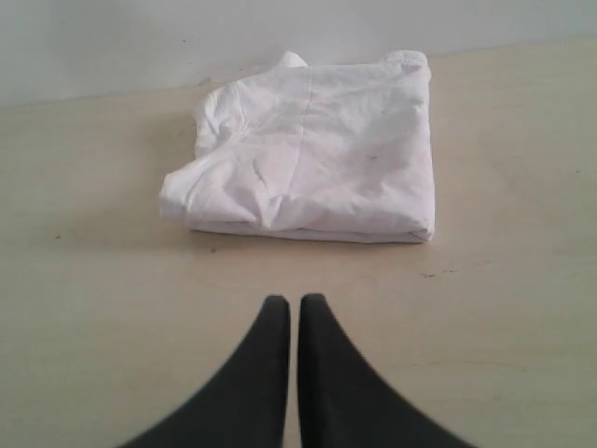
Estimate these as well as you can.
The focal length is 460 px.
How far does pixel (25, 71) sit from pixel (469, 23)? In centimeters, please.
63 cm
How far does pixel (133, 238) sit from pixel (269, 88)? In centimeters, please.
24 cm
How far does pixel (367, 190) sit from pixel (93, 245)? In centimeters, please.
25 cm
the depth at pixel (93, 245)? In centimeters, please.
42 cm
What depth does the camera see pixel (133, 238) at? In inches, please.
16 in
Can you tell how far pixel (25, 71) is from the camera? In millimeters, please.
688 mm
